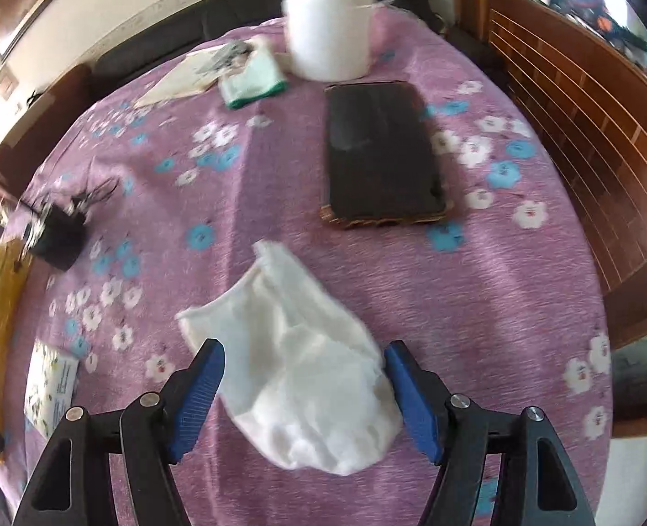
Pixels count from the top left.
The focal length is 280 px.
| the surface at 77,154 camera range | 33.4 centimetres |
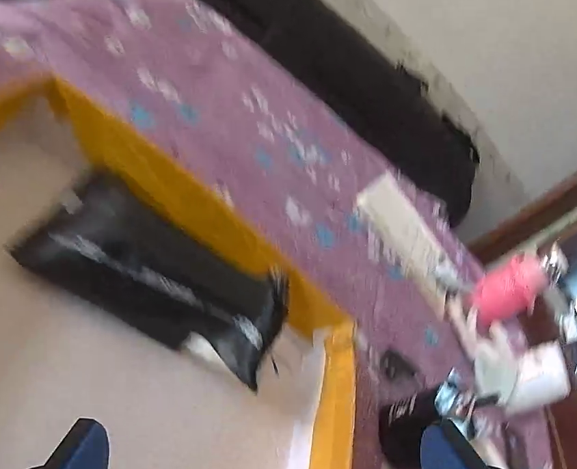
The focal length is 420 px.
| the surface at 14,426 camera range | 11.3 centimetres |
